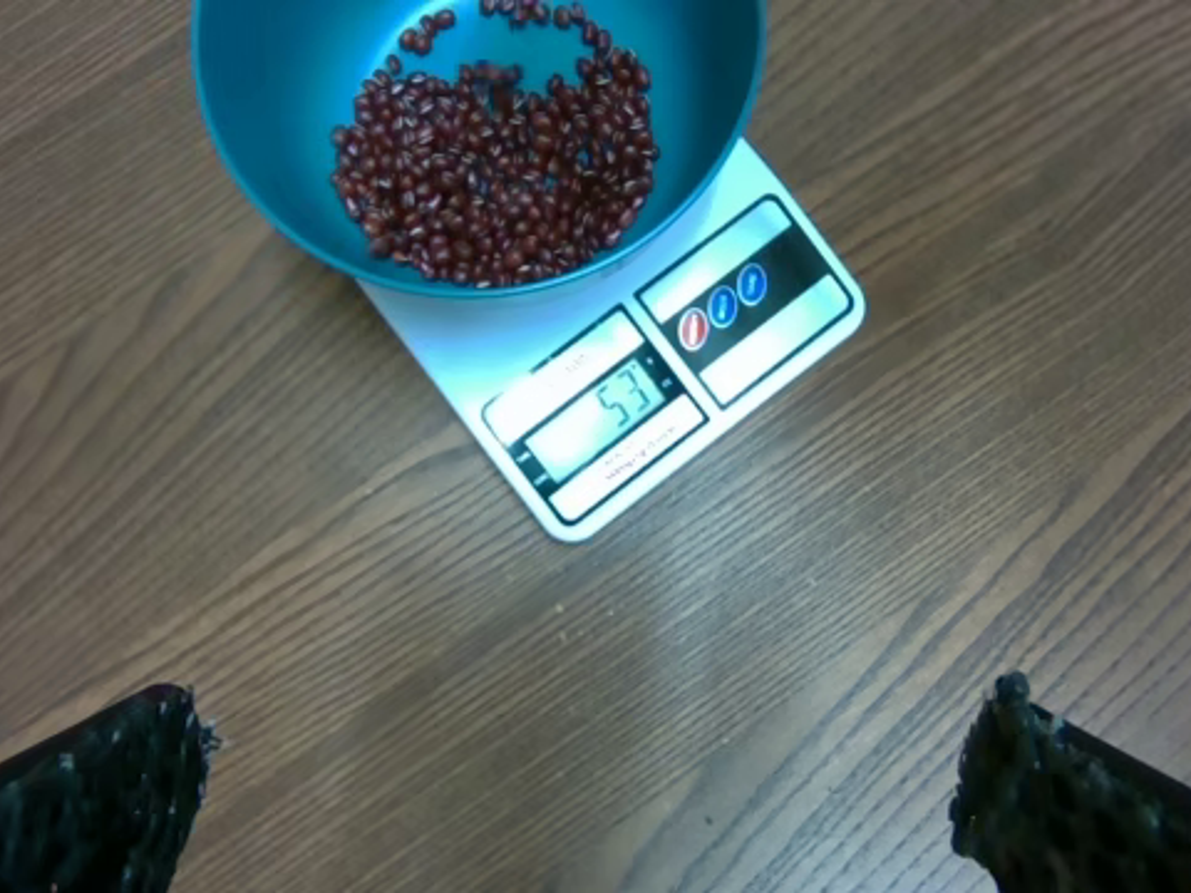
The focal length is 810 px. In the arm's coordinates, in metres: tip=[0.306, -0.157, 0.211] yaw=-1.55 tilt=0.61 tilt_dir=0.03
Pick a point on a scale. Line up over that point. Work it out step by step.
Scale: pixel (666, 395)
Going straight down, the gripper lands at: (597, 623)
Gap right in the image ≈ 0.026 m
Gap up in the image ≈ 0.085 m
Image right, in the arm's axes = (cos(yaw), sin(yaw)) = (cos(-1.55), sin(-1.55)) = (0.021, -1.000)
Image up, in the arm's axes = (-sin(yaw), cos(yaw)) = (1.000, 0.021)
Move = gap right × image right + gap up × image up = 0.026 × (0.021, -1.000) + 0.085 × (1.000, 0.021) = (0.086, -0.024) m
New position = tip + move = (0.306, -0.157) + (0.086, -0.024) = (0.392, -0.181) m
Distance to move = √(0.086² + (-0.024)²) = 0.089 m
Lined up before the move (within 0.02 m)? 0.089 ≥ 0.02, so no
